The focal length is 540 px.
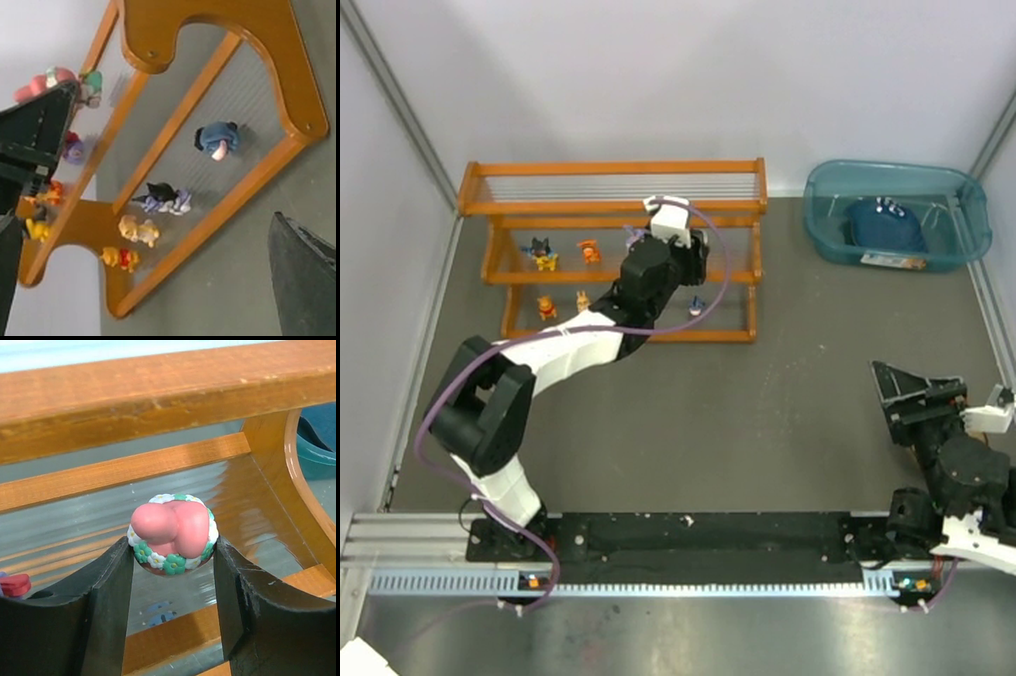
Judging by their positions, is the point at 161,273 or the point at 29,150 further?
the point at 161,273

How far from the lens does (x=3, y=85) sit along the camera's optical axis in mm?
964

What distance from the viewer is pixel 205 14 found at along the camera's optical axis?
458mm

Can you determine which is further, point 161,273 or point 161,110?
point 161,110

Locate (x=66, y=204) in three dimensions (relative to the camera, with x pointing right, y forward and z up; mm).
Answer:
(-112, 595, -40)

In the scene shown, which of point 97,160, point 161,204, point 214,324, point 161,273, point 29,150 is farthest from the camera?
point 161,273

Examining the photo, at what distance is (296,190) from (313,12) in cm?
16.2

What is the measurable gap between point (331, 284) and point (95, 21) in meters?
0.81

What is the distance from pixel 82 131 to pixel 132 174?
0.794ft

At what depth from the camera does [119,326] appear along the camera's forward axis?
85.9cm

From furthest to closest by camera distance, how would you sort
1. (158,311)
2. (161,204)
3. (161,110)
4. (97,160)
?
(161,110) → (158,311) → (161,204) → (97,160)

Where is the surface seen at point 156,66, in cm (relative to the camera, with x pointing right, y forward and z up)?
(-0.9, 40.4, 7.6)

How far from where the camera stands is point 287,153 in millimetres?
456

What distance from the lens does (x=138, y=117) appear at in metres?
0.88

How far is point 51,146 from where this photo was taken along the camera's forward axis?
451mm

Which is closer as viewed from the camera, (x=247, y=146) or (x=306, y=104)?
(x=306, y=104)

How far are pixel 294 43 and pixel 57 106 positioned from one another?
0.715 feet

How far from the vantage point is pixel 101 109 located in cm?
54.6

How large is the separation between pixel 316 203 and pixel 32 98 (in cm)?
25.4

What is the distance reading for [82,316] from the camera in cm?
98.0

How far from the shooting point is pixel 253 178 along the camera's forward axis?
0.49m

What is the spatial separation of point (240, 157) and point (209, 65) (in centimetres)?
13.5

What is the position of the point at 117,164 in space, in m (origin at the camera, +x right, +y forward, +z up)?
(-0.089, 0.960, 0.007)
